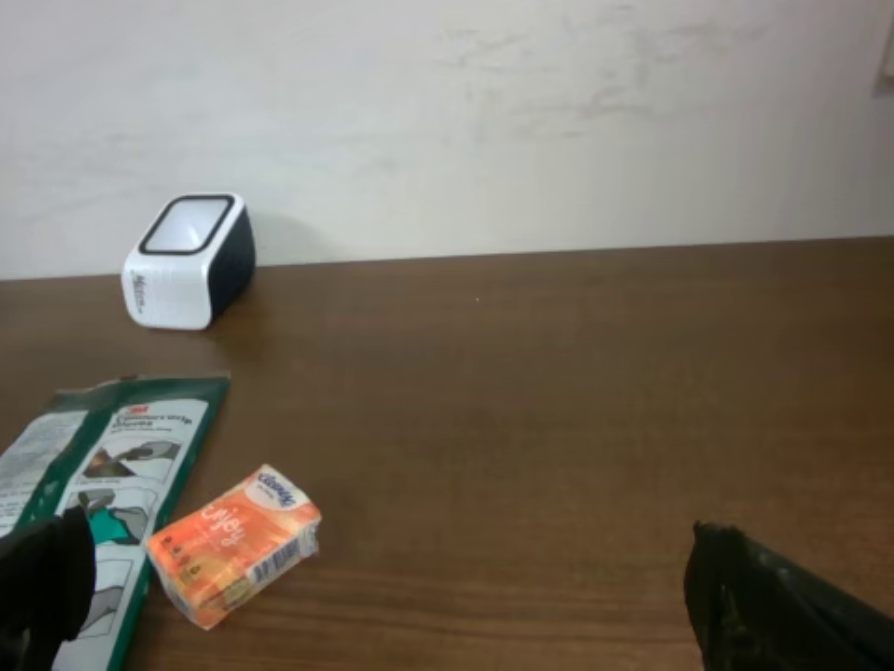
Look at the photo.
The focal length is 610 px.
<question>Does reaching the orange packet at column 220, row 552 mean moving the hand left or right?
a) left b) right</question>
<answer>a)</answer>
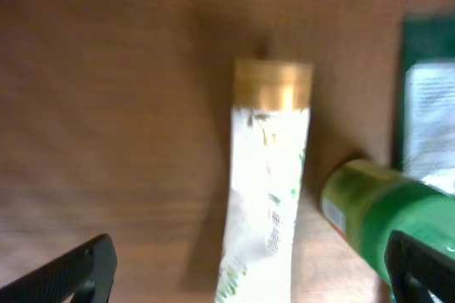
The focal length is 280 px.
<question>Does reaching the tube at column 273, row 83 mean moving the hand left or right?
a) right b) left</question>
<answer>a)</answer>
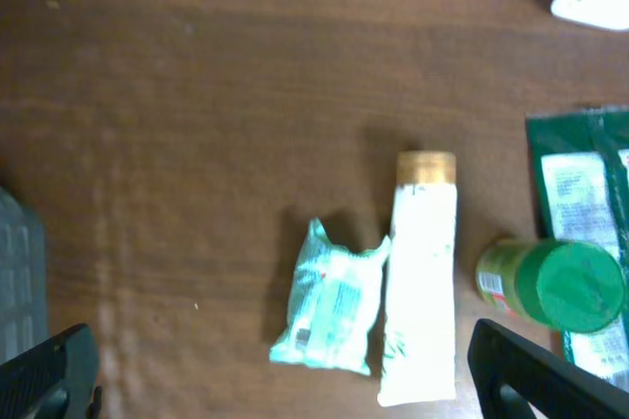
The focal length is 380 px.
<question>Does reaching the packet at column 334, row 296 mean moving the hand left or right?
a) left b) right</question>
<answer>b)</answer>
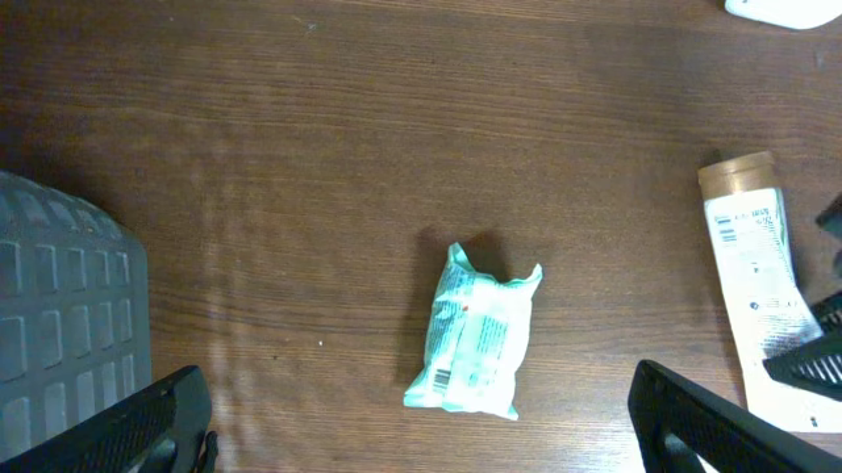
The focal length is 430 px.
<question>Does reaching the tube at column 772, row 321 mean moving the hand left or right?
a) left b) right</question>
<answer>b)</answer>
